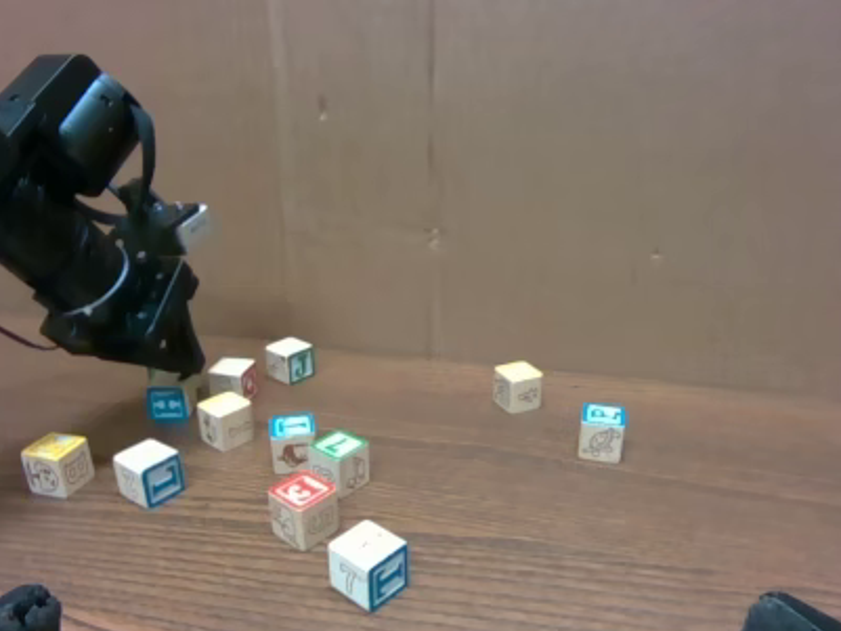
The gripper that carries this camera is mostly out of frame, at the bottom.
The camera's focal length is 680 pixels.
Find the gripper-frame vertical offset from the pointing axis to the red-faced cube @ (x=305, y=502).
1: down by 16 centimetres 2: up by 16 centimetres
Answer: 1
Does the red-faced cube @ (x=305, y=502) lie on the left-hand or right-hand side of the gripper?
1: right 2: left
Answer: 2
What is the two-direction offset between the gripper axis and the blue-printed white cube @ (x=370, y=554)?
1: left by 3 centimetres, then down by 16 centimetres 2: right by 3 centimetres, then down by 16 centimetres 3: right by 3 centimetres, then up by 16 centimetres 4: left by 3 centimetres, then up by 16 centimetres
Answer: 1
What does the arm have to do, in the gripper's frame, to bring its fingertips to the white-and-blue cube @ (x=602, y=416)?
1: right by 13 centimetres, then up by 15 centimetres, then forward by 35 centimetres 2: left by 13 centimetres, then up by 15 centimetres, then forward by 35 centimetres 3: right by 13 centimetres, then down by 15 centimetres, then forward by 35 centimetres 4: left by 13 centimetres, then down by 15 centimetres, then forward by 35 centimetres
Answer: 3
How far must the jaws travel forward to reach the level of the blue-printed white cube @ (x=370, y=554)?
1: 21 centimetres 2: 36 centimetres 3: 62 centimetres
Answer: 1
